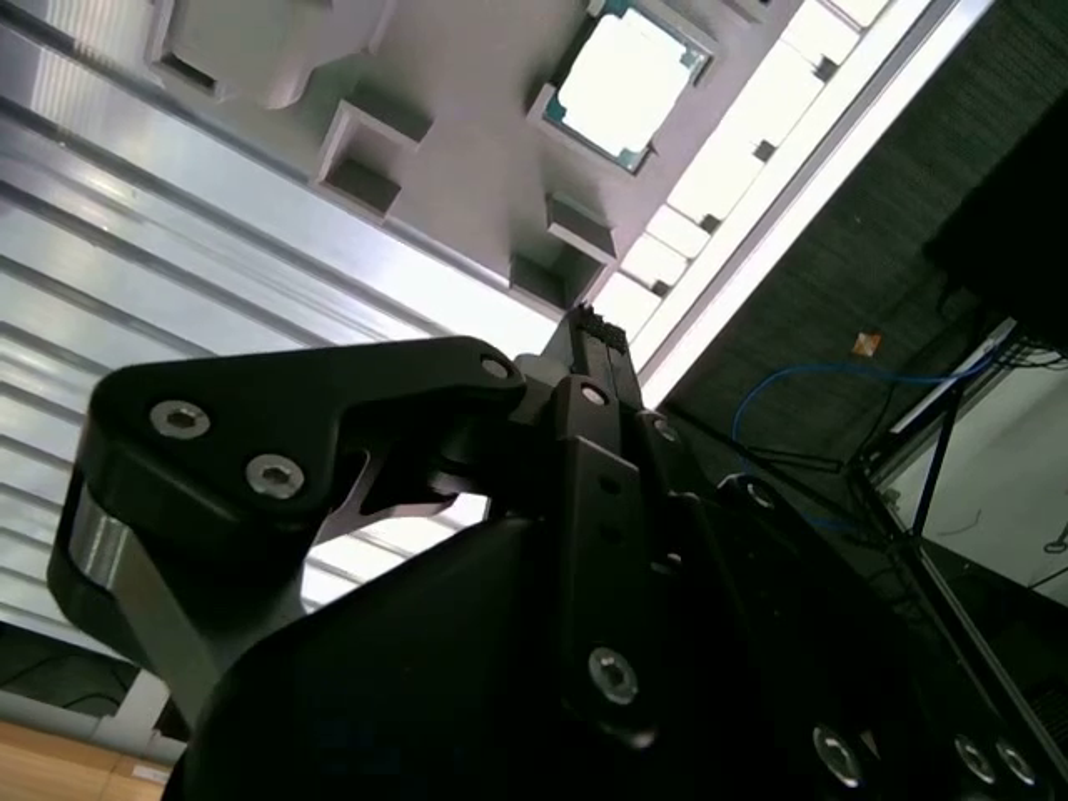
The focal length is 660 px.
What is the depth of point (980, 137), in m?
1.026
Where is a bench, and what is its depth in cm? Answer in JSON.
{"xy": [167, 234], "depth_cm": 32.3}
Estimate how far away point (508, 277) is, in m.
0.328
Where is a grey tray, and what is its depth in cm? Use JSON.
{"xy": [453, 82], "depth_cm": 27.9}
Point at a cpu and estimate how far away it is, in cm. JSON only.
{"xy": [624, 79], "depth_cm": 26.7}
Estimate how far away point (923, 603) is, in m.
1.054
